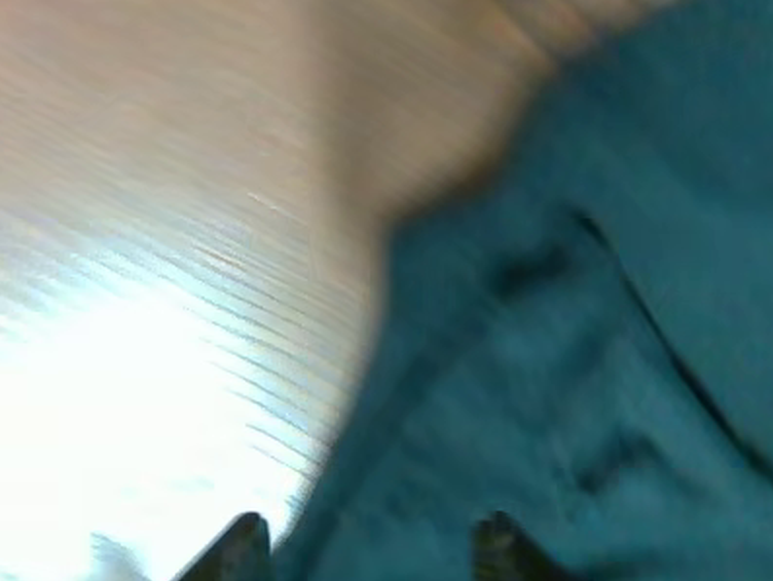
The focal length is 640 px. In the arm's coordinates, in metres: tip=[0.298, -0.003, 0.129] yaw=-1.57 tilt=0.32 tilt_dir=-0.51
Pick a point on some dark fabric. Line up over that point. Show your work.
Dark fabric: pixel (678, 377)
Spot straight below the gripper: (310, 346)
Offset right in the picture ≈ 0.148 m
Offset up in the picture ≈ -0.016 m
Picture right, in the arm's axes = (cos(yaw), sin(yaw)) = (cos(-1.57), sin(-1.57)) = (0.001, -1.000)
Picture up, in the arm's axes = (-sin(yaw), cos(yaw)) = (1.000, 0.001)
Move = offset right · picture right + offset up · picture up = 0.148 · (0.001, -1.000) + (-0.016) · (1.000, 0.001) = (-0.016, -0.148) m
Target = tip + move = (0.298, -0.003) + (-0.016, -0.148) = (0.282, -0.151) m
Length of the move = √((-0.016)² + (-0.148)²) = 0.149 m
Lined up to begin with (within 0.02 m)? 0.149 ≥ 0.02, so no
